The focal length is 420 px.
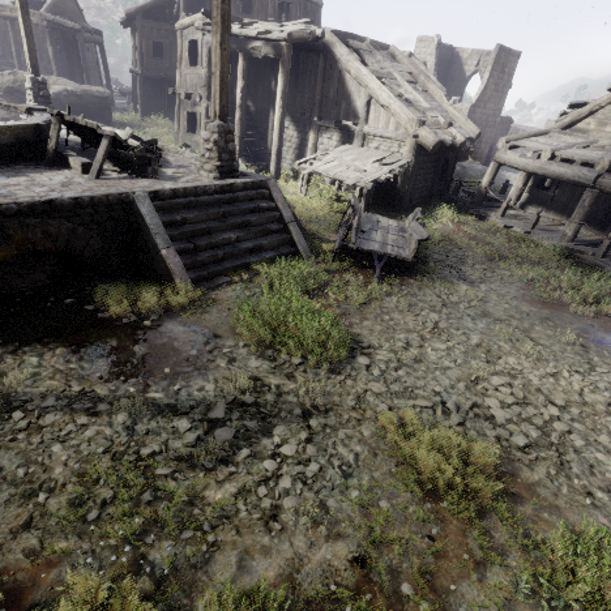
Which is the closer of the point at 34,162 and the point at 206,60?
the point at 34,162

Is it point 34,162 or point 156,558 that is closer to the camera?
point 156,558

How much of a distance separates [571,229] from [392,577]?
14.1 meters

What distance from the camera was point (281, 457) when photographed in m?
4.85

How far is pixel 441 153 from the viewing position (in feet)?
59.8

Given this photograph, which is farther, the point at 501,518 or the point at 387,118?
the point at 387,118

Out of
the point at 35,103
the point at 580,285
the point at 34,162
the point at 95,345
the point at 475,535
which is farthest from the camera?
the point at 35,103

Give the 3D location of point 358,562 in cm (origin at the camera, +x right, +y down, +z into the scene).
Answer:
(51, 248, 383)

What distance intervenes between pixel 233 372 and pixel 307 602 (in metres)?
3.35

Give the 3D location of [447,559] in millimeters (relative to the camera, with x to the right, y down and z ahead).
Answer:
(1408, 2536, 3971)

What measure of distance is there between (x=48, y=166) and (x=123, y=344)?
546 cm

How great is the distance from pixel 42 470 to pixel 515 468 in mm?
5549

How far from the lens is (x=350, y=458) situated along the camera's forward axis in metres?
4.98

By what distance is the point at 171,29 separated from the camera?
96.8 ft

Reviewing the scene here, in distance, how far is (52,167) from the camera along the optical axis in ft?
30.9

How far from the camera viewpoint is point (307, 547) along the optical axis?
12.7 feet

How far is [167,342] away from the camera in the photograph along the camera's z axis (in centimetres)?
667

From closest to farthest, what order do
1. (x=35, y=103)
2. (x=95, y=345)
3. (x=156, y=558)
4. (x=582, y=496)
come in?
1. (x=156, y=558)
2. (x=582, y=496)
3. (x=95, y=345)
4. (x=35, y=103)

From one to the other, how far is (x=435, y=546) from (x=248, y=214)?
8.27 m

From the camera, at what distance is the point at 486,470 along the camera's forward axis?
4958mm

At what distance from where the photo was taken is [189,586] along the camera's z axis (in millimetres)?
3436

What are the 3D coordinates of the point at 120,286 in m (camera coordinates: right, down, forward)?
(-3.45, -0.32, 7.83)

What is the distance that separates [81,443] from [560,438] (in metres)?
6.32
